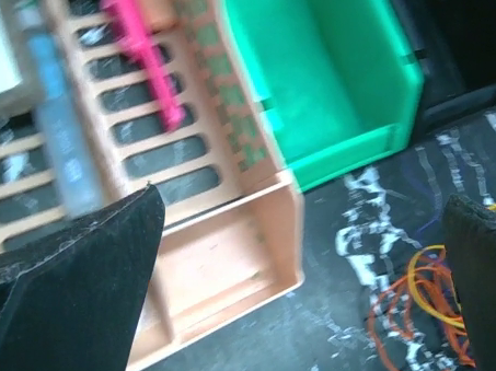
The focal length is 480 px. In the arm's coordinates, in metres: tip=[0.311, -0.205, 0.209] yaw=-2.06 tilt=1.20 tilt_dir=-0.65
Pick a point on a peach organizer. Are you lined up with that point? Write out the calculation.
Peach organizer: pixel (228, 259)
Spot straight below the gripper: (190, 245)
Error right in the image ≈ 0.026 m
Error up in the image ≈ -0.009 m
Image right, in the arm's axes = (cos(yaw), sin(yaw)) = (cos(-2.06), sin(-2.06)) = (-0.470, -0.883)
Image up, in the arm's axes = (-sin(yaw), cos(yaw)) = (0.883, -0.470)
Move = error right × image right + error up × image up = 0.026 × (-0.470, -0.883) + (-0.009) × (0.883, -0.470) = (-0.020, -0.019) m
New position = tip + move = (0.311, -0.205) + (-0.020, -0.019) = (0.291, -0.224) m
Length of the move = √((-0.020)² + (-0.019)²) = 0.028 m
Lined up (within 0.02 m)? 0.028 ≥ 0.02, so no
